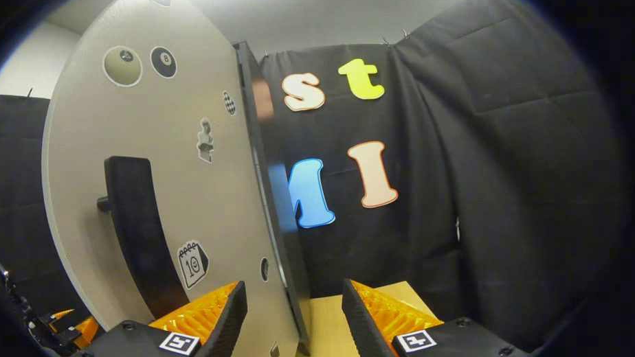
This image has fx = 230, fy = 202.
Q1. Which is more close to camera, the spot at 143,264 or the door at 173,215?
A1. That would be the spot at 143,264.

Q2. Which is more close to camera, the spot at 449,133 or the spot at 263,299?
A2. That would be the spot at 263,299.

Q3. Which is more close to camera, the spot at 335,298 or the spot at 376,312?
A3. That would be the spot at 376,312.

Q4. Which is more close to camera, the spot at 287,247 or the spot at 146,216?
A4. That would be the spot at 146,216.

Q5. Report the point-to-point distance between the spot at 449,133 and the door at 173,215.
A5. About 98.9 centimeters apart.

Q6. How far is the spot at 146,216 to the spot at 143,264?
A6. 3.6 centimeters or so.

